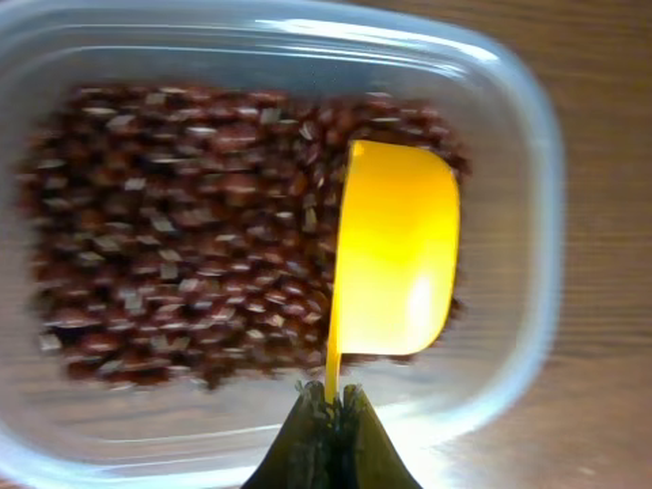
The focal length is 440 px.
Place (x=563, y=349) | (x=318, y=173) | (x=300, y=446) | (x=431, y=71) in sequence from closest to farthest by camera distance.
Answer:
(x=300, y=446) → (x=318, y=173) → (x=431, y=71) → (x=563, y=349)

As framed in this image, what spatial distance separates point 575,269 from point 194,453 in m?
0.203

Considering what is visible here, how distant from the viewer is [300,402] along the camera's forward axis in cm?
8.1

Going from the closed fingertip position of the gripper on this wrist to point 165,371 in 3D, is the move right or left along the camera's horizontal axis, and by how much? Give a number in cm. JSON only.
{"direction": "left", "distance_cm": 5.2}

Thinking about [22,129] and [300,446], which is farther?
[22,129]

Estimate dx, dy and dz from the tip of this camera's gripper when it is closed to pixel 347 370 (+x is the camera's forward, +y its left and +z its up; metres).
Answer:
(0.103, -0.007, -0.022)

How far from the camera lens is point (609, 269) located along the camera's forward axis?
232 millimetres

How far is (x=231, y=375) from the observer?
14.4 cm

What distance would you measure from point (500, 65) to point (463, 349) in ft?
0.449

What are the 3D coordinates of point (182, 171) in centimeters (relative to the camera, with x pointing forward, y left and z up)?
(12.9, 4.2, 2.1)

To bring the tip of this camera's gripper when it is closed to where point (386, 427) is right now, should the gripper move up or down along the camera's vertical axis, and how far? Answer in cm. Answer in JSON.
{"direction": "down", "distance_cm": 5.1}

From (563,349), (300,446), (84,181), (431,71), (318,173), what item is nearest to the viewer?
(300,446)

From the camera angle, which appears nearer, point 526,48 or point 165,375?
point 165,375

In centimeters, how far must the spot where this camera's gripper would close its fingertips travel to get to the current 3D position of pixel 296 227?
6.3

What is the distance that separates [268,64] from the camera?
0.177 meters

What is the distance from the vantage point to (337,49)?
0.605ft

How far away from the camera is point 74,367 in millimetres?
126

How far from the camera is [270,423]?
19.0 cm

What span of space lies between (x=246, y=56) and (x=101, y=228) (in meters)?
0.091

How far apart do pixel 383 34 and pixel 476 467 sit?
212 millimetres

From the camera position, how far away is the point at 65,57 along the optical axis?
0.159 meters

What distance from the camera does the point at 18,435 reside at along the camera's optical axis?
16.5cm

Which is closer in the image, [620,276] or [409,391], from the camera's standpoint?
[409,391]

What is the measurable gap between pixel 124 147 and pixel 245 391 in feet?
0.364

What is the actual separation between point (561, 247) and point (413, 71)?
118mm

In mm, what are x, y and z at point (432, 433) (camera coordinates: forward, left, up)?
(211, -52, -92)

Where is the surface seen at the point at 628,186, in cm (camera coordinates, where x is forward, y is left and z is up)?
(23.2, -16.3, 3.1)
